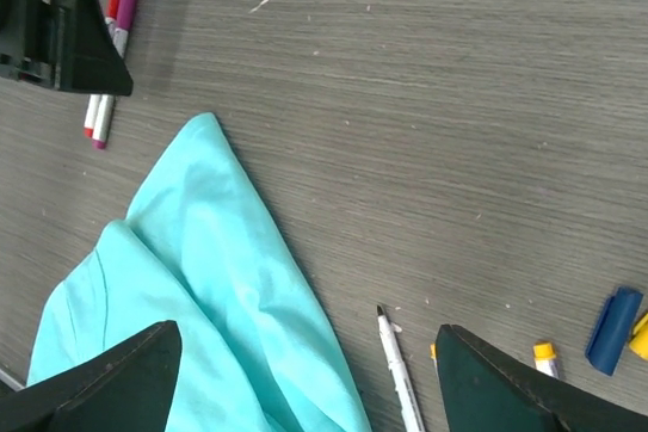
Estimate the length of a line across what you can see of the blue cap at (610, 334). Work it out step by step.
Real size ≈ 4.2 cm
Edge pixels: (596, 369), (630, 288)
Size in the image = sqrt((630 - 596)^2 + (369 - 288)^2) = 88 px
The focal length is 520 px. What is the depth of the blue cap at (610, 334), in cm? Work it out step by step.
Depth = focal length * real size / size in the image = 520 * 4.2 / 88 = 24.8 cm
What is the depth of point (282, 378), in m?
0.327
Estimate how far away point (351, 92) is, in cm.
32.3
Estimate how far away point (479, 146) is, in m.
0.283
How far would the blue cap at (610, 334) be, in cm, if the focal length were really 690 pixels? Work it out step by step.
Depth = focal length * real size / size in the image = 690 * 4.2 / 88 = 32.9 cm
